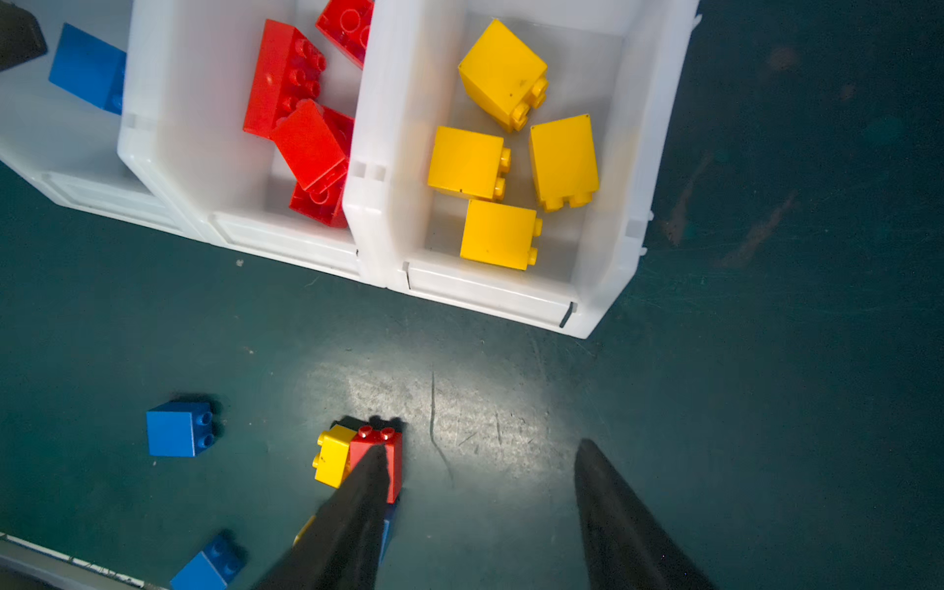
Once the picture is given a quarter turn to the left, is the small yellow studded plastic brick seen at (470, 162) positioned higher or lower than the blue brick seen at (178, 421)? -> Higher.
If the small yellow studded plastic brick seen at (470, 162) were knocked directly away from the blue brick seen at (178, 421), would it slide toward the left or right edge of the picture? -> Right.
